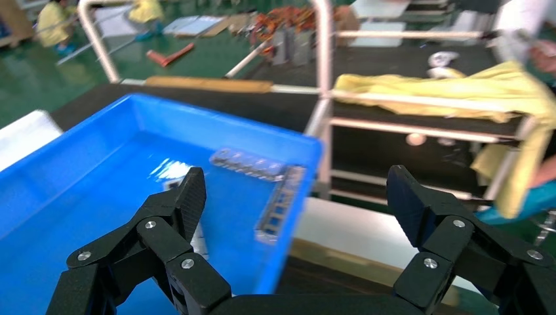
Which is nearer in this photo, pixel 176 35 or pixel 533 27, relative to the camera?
pixel 533 27

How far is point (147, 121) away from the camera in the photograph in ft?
1.750

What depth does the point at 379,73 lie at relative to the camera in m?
1.234

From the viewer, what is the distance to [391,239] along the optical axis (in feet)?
2.074

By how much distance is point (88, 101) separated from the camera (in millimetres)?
858

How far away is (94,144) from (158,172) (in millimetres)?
115

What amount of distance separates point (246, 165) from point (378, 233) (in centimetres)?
36.5

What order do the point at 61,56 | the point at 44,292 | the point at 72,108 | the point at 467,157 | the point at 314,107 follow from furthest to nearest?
the point at 61,56 → the point at 467,157 → the point at 72,108 → the point at 314,107 → the point at 44,292

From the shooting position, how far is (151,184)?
447 mm

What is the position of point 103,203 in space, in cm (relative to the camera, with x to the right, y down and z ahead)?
(-25.6, 6.3, 41.5)

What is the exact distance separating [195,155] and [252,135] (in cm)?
11.5

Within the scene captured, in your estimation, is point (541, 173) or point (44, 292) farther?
point (541, 173)

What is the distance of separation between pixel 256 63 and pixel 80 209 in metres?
1.189

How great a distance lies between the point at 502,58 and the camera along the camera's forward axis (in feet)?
3.863

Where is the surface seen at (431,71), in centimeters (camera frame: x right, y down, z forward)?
(62.7, -36.7, 116.6)

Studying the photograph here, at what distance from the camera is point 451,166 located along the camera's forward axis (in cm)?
133.9

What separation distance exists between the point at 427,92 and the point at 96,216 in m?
1.004

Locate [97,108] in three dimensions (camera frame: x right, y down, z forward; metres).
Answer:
(-0.516, -0.149, 0.805)

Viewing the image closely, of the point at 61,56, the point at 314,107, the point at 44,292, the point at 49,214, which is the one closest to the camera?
the point at 44,292

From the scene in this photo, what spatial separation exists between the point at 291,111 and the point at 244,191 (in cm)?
27.3

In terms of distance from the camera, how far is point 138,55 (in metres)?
4.109

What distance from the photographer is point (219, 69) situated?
3740 mm

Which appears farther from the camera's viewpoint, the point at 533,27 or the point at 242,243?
the point at 533,27
